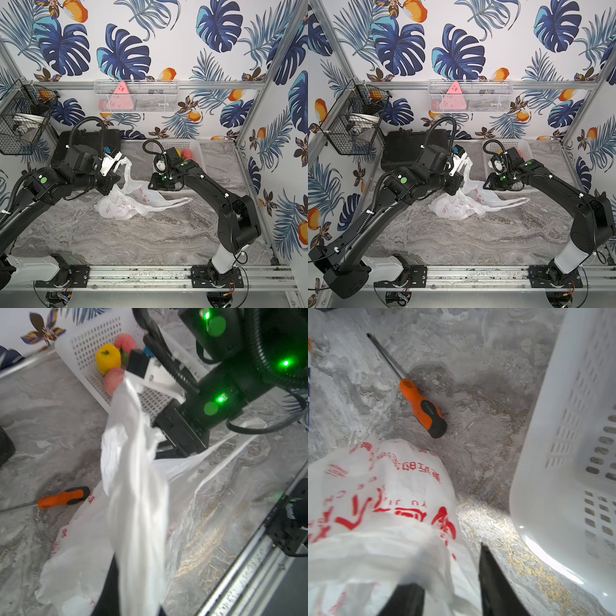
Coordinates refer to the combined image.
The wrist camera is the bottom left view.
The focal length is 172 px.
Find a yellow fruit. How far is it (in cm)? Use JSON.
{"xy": [108, 358], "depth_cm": 45.9}
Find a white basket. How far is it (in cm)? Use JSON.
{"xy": [92, 343], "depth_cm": 46.9}
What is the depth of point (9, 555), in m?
0.349
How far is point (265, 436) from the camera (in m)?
0.511
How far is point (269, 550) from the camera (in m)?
0.404
